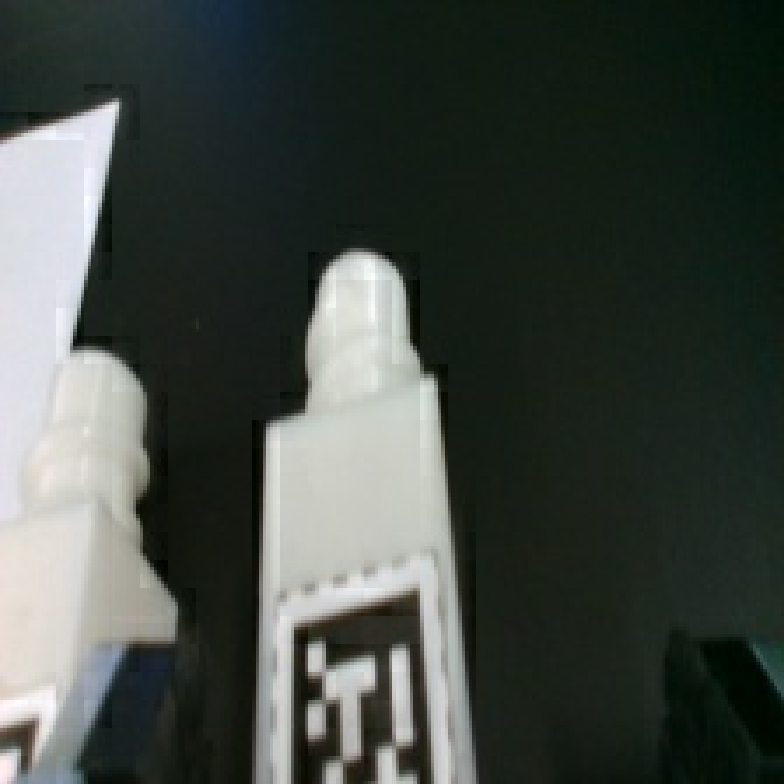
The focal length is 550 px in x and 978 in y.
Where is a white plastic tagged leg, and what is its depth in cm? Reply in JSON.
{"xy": [362, 691], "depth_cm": 7.5}
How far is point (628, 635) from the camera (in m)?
0.103
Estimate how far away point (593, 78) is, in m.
0.154
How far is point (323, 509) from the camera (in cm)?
8.6
